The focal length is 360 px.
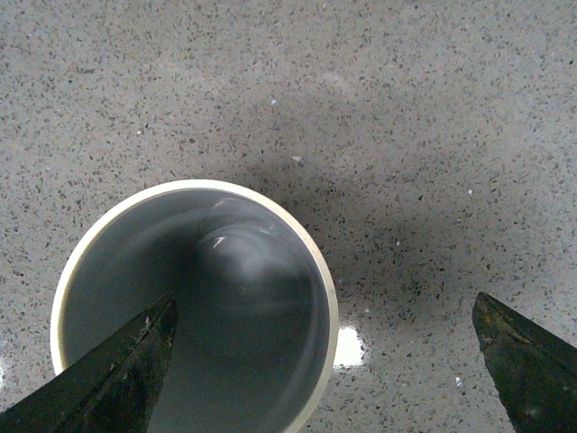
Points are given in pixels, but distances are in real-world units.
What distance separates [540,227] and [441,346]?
8.7 cm

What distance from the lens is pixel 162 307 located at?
0.090m

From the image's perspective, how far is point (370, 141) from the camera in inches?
7.96

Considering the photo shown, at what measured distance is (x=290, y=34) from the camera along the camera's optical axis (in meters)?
0.208

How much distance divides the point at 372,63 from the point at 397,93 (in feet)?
0.074

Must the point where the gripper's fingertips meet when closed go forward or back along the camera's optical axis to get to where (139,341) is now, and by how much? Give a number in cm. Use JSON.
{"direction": "back", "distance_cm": 2.2}

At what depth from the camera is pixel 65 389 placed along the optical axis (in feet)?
0.211

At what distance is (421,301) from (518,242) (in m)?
0.064

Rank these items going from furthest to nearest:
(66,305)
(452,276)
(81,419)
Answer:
(452,276)
(66,305)
(81,419)

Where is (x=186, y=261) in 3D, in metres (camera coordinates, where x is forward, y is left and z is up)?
(0.189, 0.054, -0.021)

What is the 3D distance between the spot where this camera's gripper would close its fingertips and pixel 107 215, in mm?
65

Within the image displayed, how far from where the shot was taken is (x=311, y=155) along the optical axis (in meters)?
0.201

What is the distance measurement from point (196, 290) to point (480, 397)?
0.529ft

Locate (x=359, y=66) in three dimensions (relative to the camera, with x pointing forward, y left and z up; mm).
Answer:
(207, -41, 89)

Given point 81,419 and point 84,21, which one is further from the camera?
point 84,21

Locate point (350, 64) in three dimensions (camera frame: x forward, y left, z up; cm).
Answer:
(20.7, -3.5, 9.0)

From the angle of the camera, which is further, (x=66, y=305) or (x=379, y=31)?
(x=379, y=31)

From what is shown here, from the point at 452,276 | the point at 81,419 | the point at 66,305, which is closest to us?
the point at 81,419

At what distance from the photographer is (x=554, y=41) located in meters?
0.208

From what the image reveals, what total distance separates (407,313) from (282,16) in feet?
0.603

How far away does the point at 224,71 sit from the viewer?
0.676ft

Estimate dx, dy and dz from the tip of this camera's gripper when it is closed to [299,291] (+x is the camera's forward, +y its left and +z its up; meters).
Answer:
(0.091, 0.002, -0.015)

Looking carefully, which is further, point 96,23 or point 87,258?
point 96,23

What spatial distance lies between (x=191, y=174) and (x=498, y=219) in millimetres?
172

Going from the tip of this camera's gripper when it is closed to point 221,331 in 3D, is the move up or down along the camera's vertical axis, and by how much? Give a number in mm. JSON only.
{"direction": "down", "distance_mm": 36}

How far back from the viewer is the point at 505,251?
197 millimetres

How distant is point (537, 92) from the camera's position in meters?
0.205
